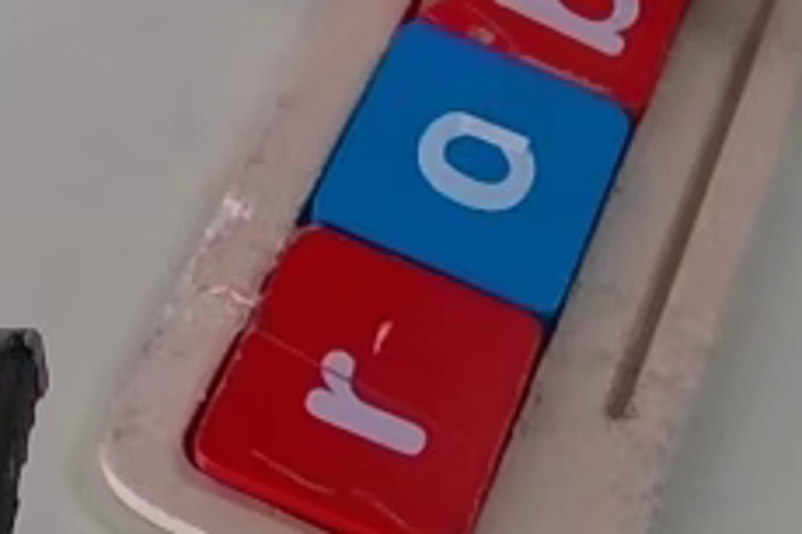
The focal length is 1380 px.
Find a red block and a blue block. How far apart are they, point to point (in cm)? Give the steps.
Red block: at (371, 389), depth ~ 15.3 cm
Blue block: at (472, 169), depth ~ 16.6 cm
Difference across the image ~ 2.8 cm
Depth difference = 16.6 - 15.3 = 1.3 cm
Straight-line distance = sqrt(difference across the image**2 + depth difference**2) = sqrt(2.8**2 + 1.3**2) = 3.1 cm
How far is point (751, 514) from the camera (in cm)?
16.0
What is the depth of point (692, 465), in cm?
16.2
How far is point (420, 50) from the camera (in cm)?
17.2
